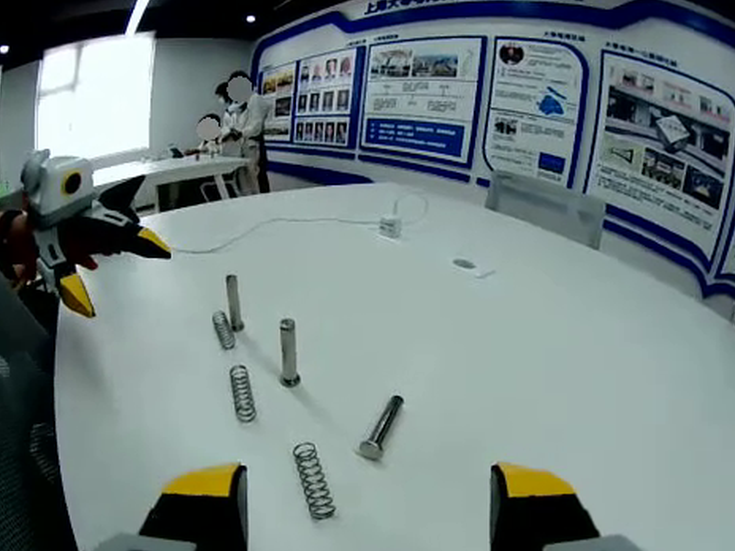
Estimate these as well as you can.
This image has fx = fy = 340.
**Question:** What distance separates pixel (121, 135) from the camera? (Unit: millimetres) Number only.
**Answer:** 3218

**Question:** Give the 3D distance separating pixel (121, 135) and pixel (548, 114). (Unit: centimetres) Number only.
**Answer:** 467

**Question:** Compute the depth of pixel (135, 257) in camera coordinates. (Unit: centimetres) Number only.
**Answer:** 49

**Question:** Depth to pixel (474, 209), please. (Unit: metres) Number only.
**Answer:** 1.06

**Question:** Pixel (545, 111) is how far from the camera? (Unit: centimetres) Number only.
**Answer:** 178

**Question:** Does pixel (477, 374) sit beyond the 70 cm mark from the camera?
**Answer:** nope

